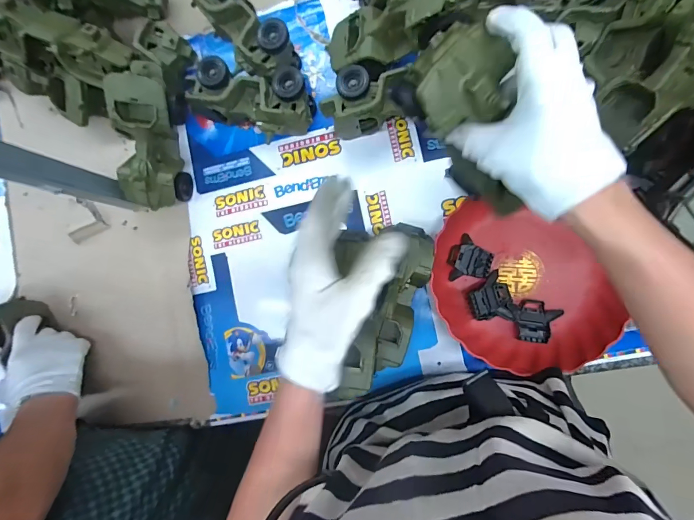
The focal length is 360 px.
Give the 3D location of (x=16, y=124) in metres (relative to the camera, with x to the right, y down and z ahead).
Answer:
(-0.579, -0.238, 0.629)

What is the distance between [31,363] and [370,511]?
534mm

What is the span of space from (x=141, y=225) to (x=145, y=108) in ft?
0.625

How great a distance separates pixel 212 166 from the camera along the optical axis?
57.2 cm

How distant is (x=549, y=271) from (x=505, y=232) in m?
0.078

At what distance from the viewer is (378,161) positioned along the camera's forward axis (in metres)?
0.536

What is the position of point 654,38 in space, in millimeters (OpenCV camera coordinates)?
(340, -245, 398)

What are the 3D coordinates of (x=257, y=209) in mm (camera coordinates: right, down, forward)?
(-140, -79, 557)

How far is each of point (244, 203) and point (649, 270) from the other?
1.617ft

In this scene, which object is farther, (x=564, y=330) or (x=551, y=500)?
(x=564, y=330)

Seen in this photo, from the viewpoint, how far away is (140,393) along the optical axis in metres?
0.576

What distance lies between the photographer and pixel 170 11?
0.579 meters

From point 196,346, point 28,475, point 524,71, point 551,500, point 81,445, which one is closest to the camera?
point 551,500

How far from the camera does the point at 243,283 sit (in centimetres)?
56.5

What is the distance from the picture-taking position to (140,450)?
492 millimetres

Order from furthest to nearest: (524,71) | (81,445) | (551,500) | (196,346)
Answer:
(196,346) → (81,445) → (524,71) → (551,500)

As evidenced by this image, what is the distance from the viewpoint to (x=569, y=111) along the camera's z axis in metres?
0.254

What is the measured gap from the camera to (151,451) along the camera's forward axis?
49.8cm

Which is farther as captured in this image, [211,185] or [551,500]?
[211,185]

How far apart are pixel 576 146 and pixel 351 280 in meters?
0.192

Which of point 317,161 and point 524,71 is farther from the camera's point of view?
point 317,161

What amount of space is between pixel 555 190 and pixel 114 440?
0.603 meters

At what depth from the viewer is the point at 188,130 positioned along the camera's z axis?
0.583 m
